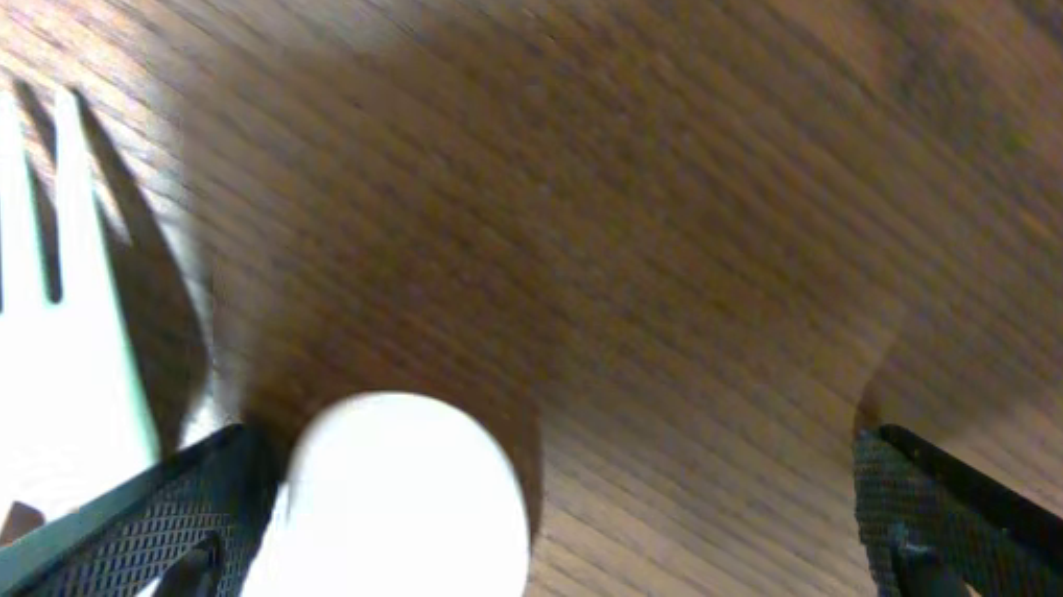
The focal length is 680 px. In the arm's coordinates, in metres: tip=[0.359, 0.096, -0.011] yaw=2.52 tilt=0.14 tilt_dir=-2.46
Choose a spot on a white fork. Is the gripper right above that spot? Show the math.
White fork: at (11, 389)
Going straight down, the gripper lands at: (545, 454)
Gap right in the image ≈ -0.064 m
Gap up in the image ≈ 0.018 m
Image right, in the arm's axes = (cos(yaw), sin(yaw)) = (cos(2.52), sin(2.52)) = (-0.813, 0.582)
Image up, in the arm's axes = (-sin(yaw), cos(yaw)) = (-0.582, -0.813)
Move = gap right × image right + gap up × image up = -0.064 × (-0.813, 0.582) + 0.018 × (-0.582, -0.813) = (0.042, -0.052) m
New position = tip + move = (0.359, 0.096) + (0.042, -0.052) = (0.401, 0.044) m
Distance to move = √(0.042² + (-0.052)²) = 0.067 m
Lined up (within 0.02 m)? 0.067 ≥ 0.02, so no
